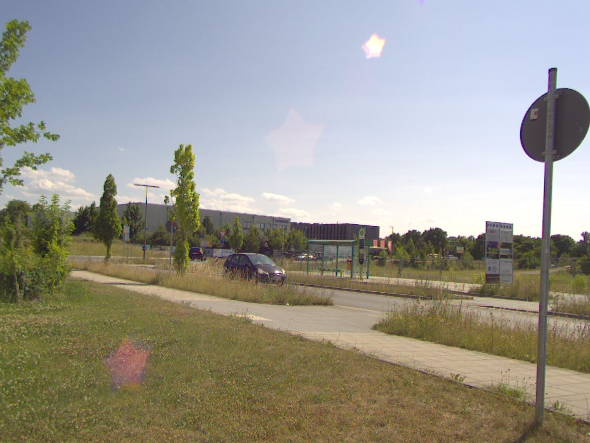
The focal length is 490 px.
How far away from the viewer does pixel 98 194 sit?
3019 cm

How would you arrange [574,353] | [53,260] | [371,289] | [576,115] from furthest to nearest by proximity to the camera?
[371,289] → [53,260] → [574,353] → [576,115]

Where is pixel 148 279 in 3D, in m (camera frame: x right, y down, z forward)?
(-6.45, 2.43, 20.77)

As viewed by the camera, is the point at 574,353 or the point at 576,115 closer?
the point at 576,115

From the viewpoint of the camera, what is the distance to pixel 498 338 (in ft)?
29.3

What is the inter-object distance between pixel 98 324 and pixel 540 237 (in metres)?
6.08

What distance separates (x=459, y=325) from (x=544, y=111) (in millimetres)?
6536

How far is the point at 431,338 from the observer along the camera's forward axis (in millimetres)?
9276

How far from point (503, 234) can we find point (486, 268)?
82.0 inches

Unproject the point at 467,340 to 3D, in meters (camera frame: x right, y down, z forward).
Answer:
(2.98, 2.03, 9.03)

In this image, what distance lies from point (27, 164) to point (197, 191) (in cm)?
1084

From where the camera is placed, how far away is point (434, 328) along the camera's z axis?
31.7 feet

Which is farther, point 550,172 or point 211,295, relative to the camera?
point 211,295

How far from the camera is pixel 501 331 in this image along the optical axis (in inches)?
371

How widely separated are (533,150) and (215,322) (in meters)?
5.45

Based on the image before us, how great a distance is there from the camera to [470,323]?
31.6 feet

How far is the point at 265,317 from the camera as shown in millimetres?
10274

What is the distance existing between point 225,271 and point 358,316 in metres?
9.03

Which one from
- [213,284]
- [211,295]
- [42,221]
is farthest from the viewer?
[213,284]

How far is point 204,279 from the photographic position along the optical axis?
1796cm

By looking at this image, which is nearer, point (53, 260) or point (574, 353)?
point (574, 353)

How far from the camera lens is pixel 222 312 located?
32.0 feet

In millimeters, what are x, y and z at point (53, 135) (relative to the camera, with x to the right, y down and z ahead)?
(-5741, -1959, 11112)
